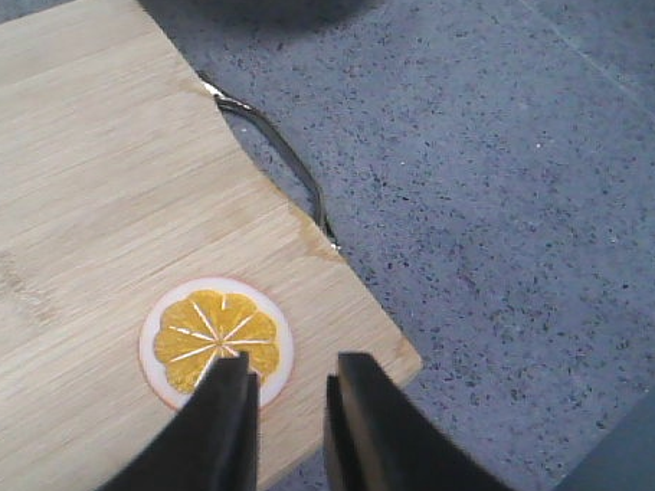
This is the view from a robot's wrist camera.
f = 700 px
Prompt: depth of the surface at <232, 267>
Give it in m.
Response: 0.288 m

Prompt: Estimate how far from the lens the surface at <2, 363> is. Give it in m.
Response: 0.251 m

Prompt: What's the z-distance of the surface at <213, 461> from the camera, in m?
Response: 0.084 m

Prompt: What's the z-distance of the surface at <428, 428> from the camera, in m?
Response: 0.094 m

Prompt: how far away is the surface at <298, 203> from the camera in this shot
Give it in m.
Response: 0.326 m

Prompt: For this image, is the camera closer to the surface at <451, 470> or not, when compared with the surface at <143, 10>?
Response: yes

